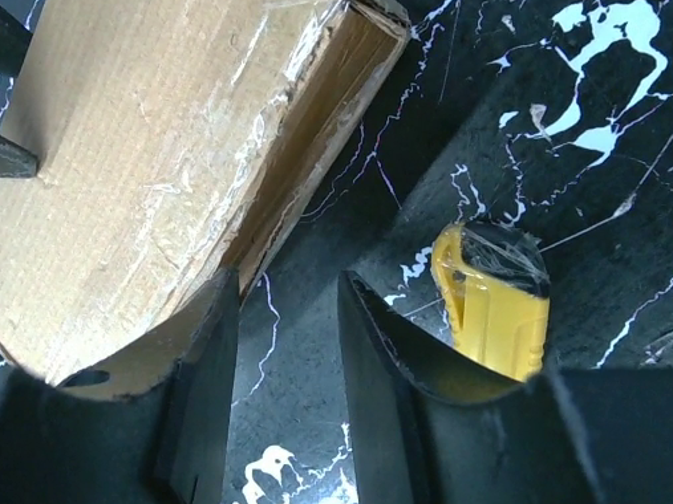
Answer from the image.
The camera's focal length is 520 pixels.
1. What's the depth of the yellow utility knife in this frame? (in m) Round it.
0.15m
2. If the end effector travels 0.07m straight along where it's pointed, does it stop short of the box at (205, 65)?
nope
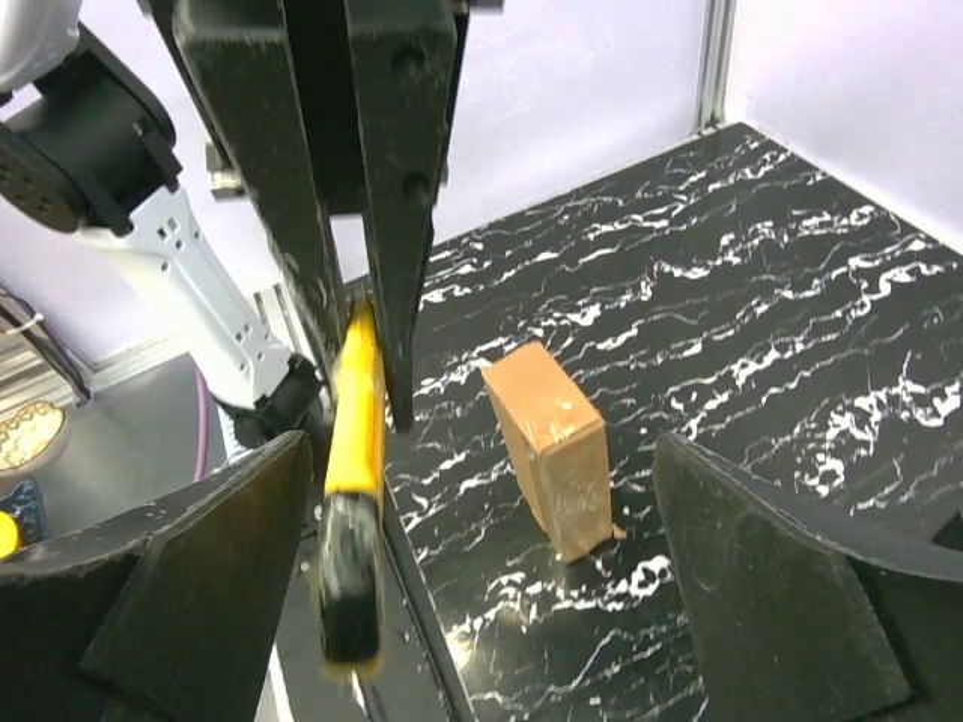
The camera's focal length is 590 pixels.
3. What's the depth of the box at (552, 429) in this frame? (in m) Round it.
0.40m
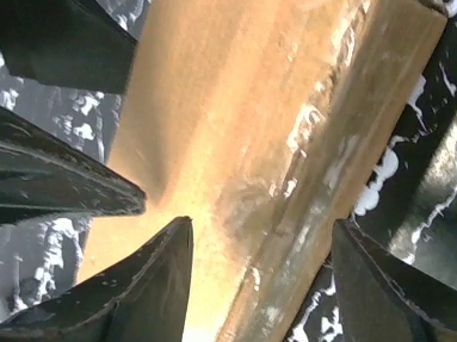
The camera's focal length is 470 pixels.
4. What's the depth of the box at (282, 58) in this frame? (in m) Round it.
0.14m
